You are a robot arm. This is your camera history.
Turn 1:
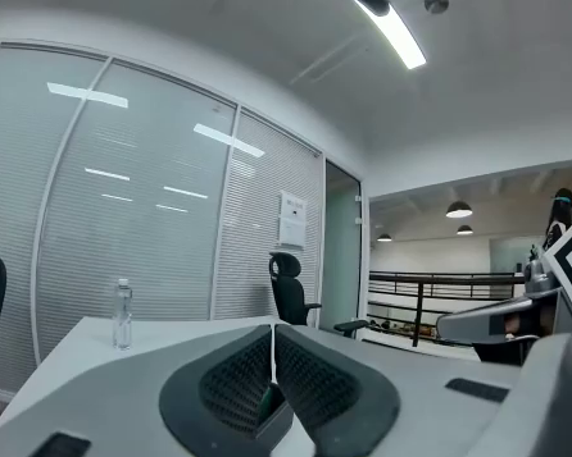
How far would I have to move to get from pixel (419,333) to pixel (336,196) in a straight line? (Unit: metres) 2.15
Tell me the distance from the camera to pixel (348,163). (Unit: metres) 2.52
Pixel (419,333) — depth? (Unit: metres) 1.95
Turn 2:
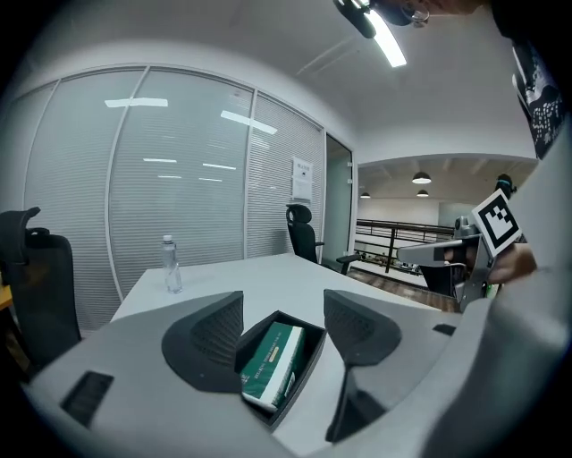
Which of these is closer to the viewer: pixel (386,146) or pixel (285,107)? pixel (285,107)
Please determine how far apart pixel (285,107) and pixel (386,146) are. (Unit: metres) 1.84
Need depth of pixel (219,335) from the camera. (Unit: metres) 0.06
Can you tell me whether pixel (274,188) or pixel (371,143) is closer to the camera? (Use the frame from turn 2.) pixel (274,188)
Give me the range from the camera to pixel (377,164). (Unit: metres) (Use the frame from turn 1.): 2.73
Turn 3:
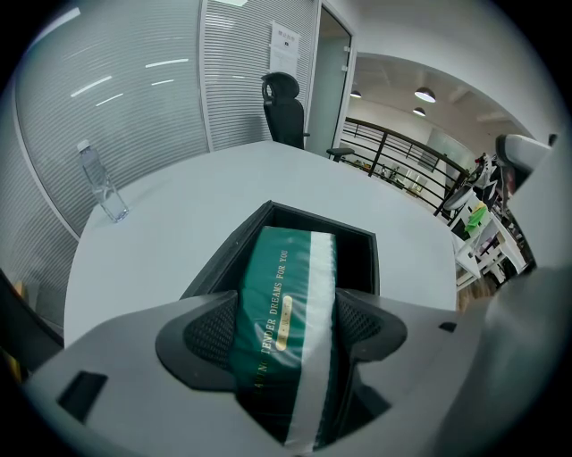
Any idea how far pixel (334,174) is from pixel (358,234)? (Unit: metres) 0.38
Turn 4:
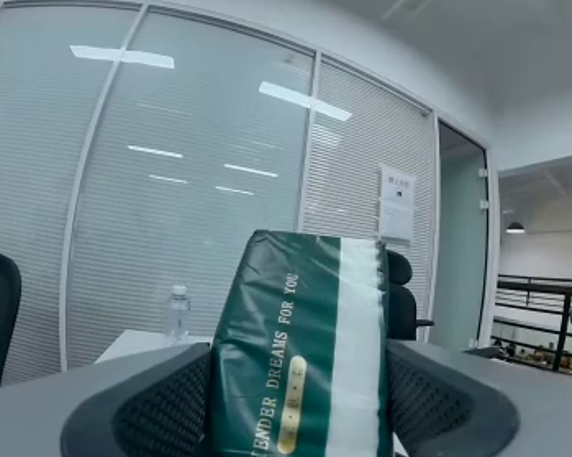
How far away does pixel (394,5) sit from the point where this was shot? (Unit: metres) 1.44
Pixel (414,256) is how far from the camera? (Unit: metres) 1.57
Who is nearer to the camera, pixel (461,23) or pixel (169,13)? pixel (169,13)
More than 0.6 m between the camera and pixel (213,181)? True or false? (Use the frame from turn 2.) true
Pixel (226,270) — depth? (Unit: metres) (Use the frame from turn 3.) 0.10
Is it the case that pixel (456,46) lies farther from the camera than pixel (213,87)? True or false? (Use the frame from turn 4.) true
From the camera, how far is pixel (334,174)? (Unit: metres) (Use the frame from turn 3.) 0.44
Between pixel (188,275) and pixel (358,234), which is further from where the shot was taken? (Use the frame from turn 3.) pixel (188,275)
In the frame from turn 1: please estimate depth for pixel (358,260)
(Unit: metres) 2.52
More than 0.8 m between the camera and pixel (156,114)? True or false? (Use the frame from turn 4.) true
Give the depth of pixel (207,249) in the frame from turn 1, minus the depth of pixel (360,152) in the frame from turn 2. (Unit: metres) -1.00
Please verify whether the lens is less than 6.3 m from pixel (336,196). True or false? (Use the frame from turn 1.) true
